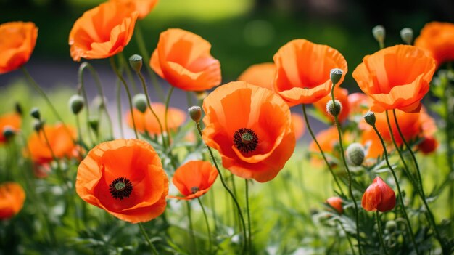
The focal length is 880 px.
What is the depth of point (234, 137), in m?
0.69
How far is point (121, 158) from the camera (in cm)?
69.0
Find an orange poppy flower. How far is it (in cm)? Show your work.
Location: (249, 129)
Endpoints: (218, 87), (278, 171)
Size in the image = √((278 − 218)² + (171 − 87)²) = 103 px
Real size ≈ 8.0 cm
Depth = focal length × real size / size in the image = 880 × 8.0 / 103 = 68.3 cm
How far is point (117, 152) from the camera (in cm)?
68.4
